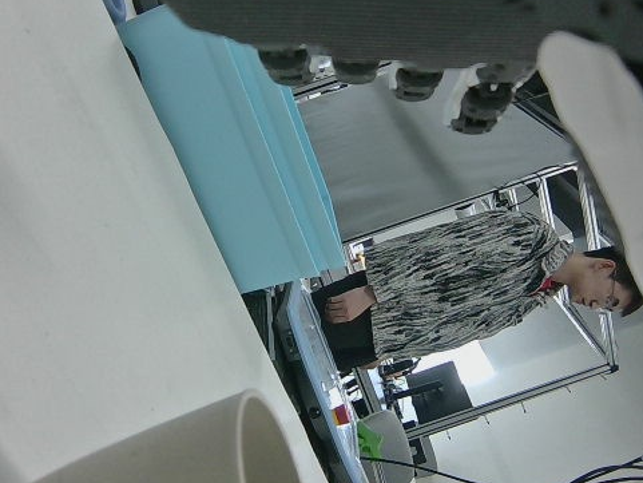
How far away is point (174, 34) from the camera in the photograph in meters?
0.567

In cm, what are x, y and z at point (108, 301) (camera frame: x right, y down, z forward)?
(-12.5, 3.5, 37.4)

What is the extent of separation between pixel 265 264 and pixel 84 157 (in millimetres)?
293

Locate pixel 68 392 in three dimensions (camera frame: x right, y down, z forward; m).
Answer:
(-0.120, 0.072, 0.304)

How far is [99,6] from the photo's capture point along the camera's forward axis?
52.8 cm

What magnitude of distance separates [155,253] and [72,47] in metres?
0.159

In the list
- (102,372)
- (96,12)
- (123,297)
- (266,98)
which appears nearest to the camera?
(102,372)

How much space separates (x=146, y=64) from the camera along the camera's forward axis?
57.9 cm

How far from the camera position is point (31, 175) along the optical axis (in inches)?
13.14

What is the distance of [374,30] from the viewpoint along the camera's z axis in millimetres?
87

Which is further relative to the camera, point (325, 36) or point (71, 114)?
point (71, 114)

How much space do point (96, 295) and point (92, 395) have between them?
0.062 metres

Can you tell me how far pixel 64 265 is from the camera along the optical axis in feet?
1.112

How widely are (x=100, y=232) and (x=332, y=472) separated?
66.6 centimetres

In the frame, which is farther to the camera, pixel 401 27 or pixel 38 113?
pixel 38 113

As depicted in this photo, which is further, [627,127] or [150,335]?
[150,335]

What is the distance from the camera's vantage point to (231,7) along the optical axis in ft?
0.282

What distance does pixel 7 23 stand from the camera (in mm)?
361

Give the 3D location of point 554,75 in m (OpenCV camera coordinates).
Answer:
(0.032, -0.023, 0.083)

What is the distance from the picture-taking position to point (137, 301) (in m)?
0.414

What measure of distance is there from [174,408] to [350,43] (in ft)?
1.212

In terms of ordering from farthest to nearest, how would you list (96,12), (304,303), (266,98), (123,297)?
1. (304,303)
2. (266,98)
3. (96,12)
4. (123,297)

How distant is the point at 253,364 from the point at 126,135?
269 mm
